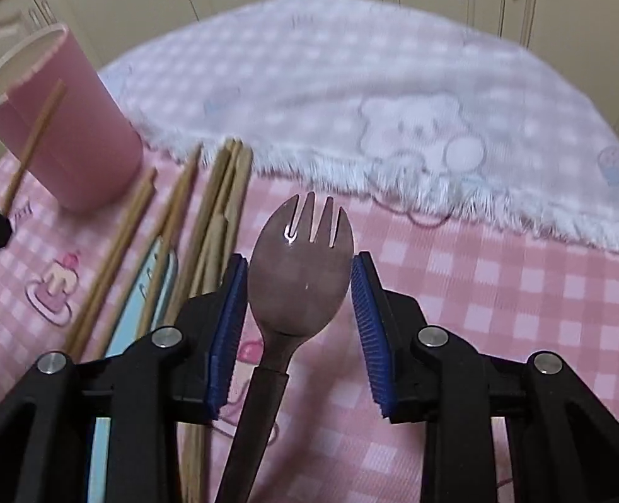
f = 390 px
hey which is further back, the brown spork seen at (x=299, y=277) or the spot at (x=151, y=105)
the spot at (x=151, y=105)
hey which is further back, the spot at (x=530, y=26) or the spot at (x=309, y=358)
the spot at (x=530, y=26)
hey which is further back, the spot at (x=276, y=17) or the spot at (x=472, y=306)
the spot at (x=276, y=17)
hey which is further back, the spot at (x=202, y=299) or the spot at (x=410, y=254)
the spot at (x=410, y=254)
